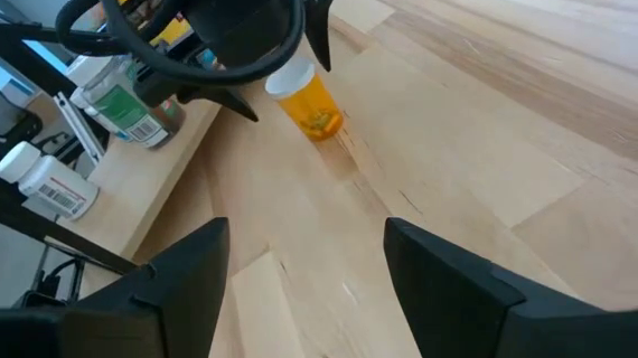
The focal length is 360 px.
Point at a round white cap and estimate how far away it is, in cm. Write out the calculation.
Pixel: (19, 159)
Edge pixels: (8, 152), (27, 171)
Size in pixels = √((27 − 8)² + (171 − 152)²) = 27 px
True size ≈ 2.8 cm
Distance = focal length × true size ÷ size in pixels = 360 × 2.8 ÷ 27 = 37.3 cm
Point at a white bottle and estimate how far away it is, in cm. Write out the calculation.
Pixel: (49, 182)
Edge pixels: (36, 197), (59, 161)
Size in pixels = √((59 − 36)² + (197 − 161)²) = 43 px
True size ≈ 4.4 cm
Distance = focal length × true size ÷ size in pixels = 360 × 4.4 ÷ 43 = 36.8 cm
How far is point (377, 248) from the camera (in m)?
0.234
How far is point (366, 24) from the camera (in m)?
0.409
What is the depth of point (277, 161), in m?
0.350
